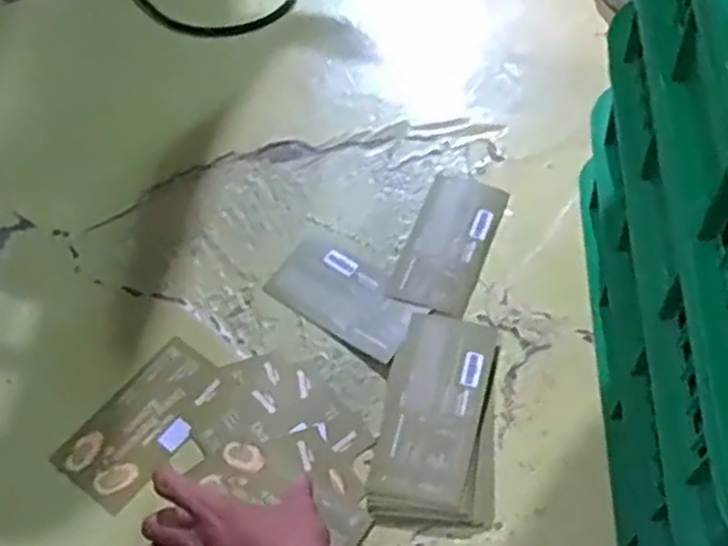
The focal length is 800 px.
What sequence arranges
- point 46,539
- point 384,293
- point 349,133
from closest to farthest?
1. point 46,539
2. point 384,293
3. point 349,133

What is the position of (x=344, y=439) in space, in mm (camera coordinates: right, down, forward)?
(-12, 128, 608)

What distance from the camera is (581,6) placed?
0.821m

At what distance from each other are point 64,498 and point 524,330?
1.209 feet

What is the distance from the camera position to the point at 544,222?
0.689 m

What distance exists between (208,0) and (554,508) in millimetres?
596

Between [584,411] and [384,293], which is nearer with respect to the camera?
[584,411]

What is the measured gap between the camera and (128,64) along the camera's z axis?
2.677 ft

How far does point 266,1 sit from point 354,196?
240 mm

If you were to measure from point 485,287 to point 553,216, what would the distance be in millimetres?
91

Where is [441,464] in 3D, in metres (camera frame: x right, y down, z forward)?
(0.058, 0.141, 0.574)

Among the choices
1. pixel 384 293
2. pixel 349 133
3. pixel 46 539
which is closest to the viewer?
pixel 46 539

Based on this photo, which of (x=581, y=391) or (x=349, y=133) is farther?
(x=349, y=133)

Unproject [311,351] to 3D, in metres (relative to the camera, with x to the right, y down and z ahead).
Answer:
(-0.039, 0.065, 0.651)

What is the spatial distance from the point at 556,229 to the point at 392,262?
5.68 inches

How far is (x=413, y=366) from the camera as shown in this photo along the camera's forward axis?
62.7cm

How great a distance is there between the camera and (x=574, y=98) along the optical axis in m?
0.760

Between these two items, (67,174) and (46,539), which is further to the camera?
(67,174)

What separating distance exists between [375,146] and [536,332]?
23.5 cm

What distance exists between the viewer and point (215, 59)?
2.653 feet

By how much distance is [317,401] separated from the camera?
62.8 centimetres

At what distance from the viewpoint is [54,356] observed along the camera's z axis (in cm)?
67.3

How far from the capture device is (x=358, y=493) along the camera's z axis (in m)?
0.587
